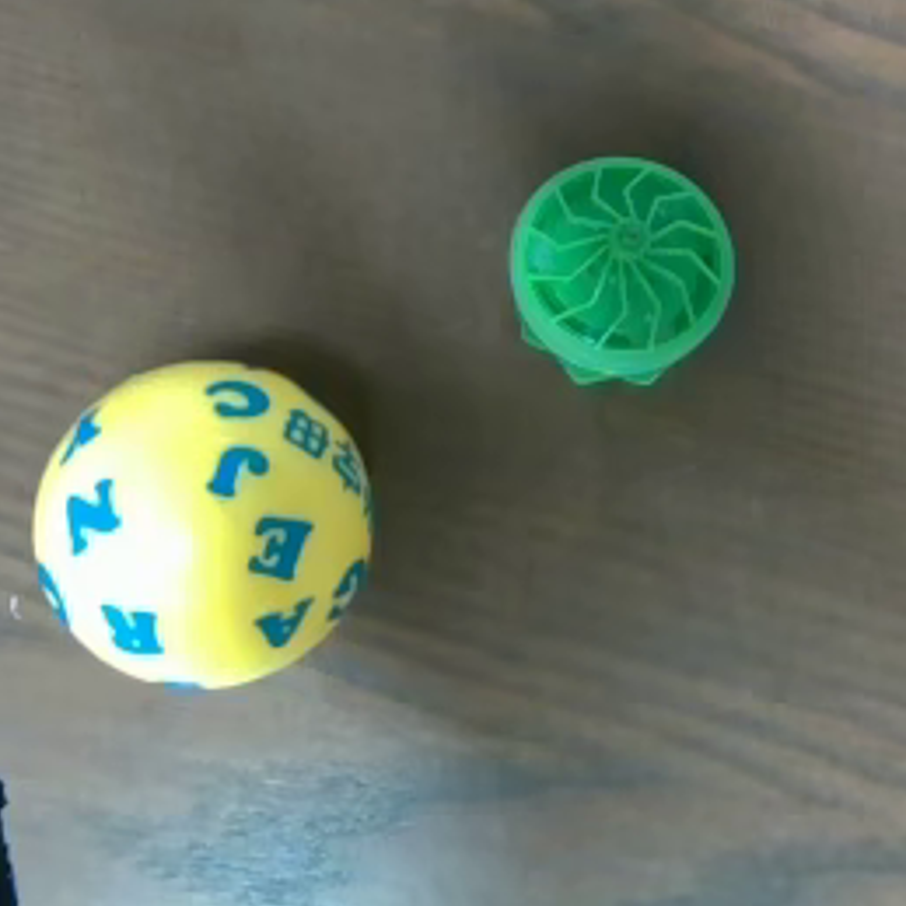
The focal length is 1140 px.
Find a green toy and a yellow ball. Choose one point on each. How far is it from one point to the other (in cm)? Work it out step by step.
Green toy: pixel (617, 232), depth ≈ 25.8 cm
Yellow ball: pixel (204, 491), depth ≈ 20.4 cm
Gap across the image ≈ 9.6 cm
Depth gap = 25.8 − 20.4 = 5.4 cm
Straight-line distance = √(gap across the image² + depth gap²) = √(9.6² + 5.4²) = 11.0 cm
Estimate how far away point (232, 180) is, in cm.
28.4
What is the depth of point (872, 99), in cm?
30.3
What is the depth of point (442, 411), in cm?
27.6
